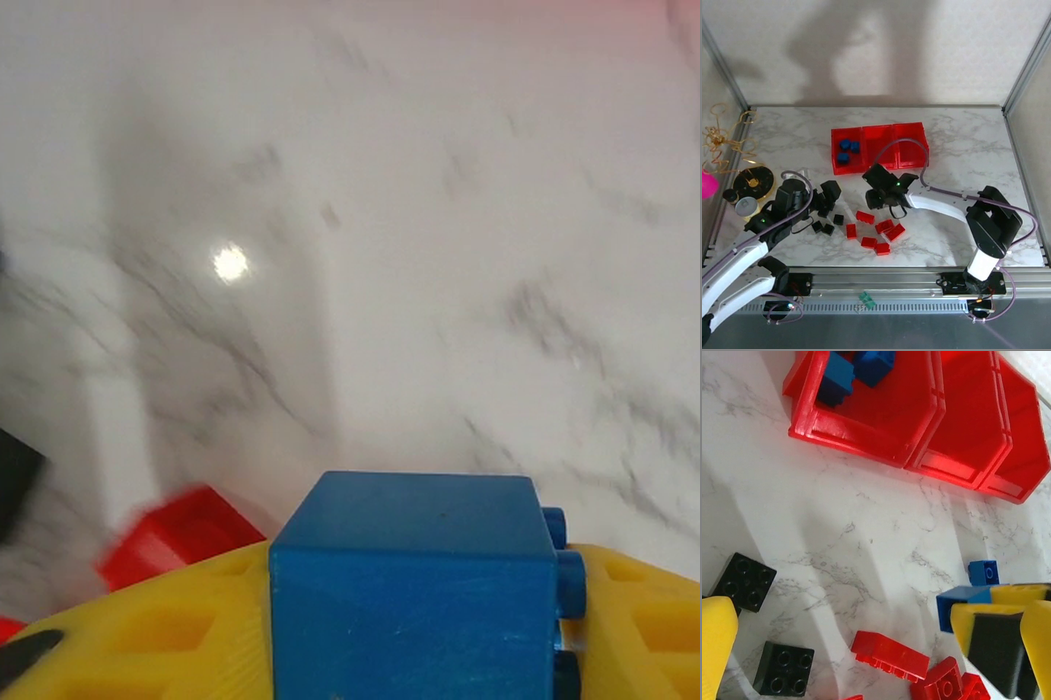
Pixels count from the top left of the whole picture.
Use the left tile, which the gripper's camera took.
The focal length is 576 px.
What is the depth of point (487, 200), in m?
0.154
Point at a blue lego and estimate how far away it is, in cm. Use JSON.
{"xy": [415, 576], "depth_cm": 7.7}
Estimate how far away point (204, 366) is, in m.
0.166
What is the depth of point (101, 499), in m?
0.171
